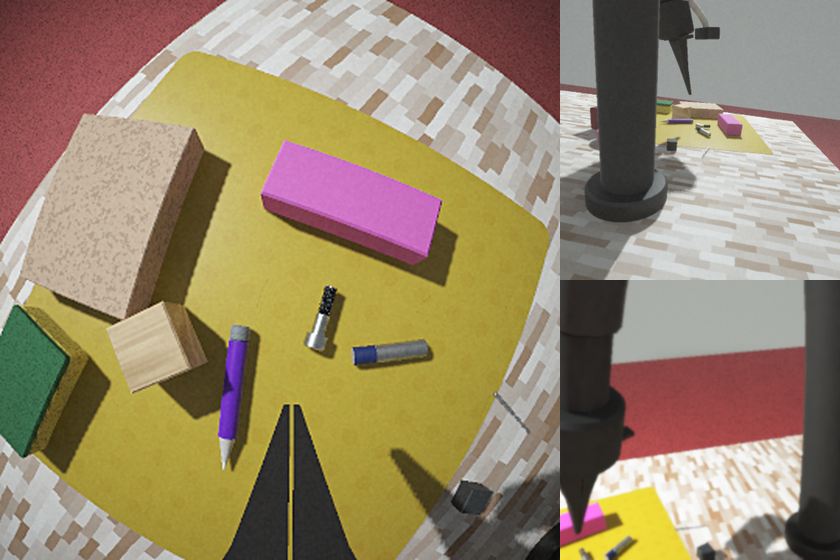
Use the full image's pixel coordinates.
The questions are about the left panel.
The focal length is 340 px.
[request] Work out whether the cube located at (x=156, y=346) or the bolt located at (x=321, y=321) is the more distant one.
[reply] the bolt
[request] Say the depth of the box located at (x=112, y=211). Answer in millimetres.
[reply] approximately 179 millimetres
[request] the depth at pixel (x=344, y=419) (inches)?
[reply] approximately 7.4 inches
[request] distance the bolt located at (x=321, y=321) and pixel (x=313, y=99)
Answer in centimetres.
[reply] approximately 15.0 centimetres
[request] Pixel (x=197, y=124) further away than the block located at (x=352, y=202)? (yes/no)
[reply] yes
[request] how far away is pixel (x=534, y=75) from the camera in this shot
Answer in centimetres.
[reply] approximately 102.8 centimetres
